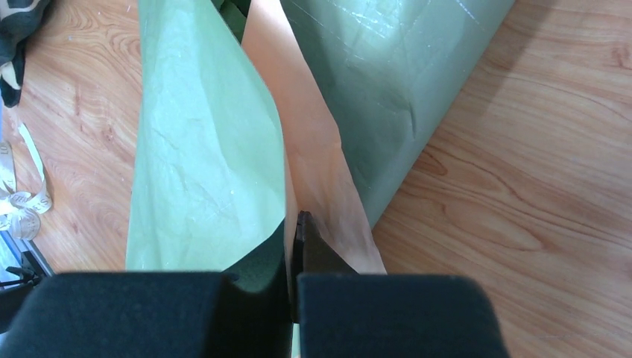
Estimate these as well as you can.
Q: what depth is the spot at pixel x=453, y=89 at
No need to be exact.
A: Roughly 0.15 m from the viewpoint.
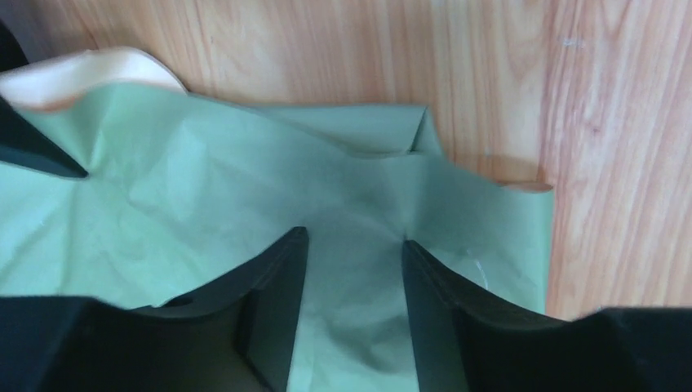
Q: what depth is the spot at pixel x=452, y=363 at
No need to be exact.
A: Roughly 0.07 m from the viewpoint.
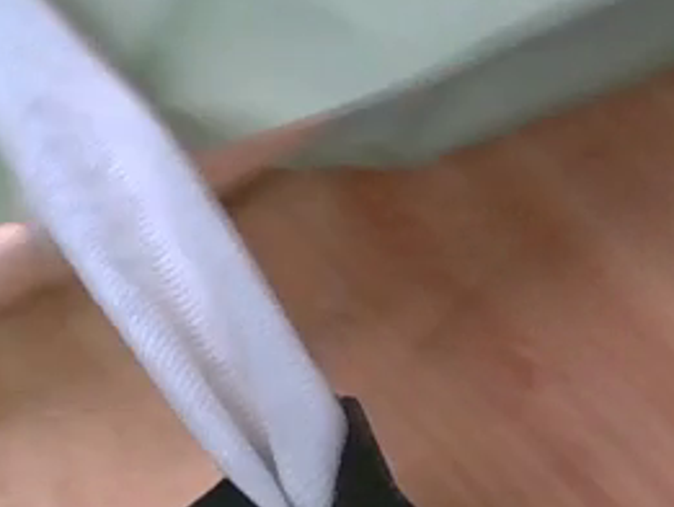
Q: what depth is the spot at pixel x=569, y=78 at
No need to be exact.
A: Roughly 0.22 m from the viewpoint.
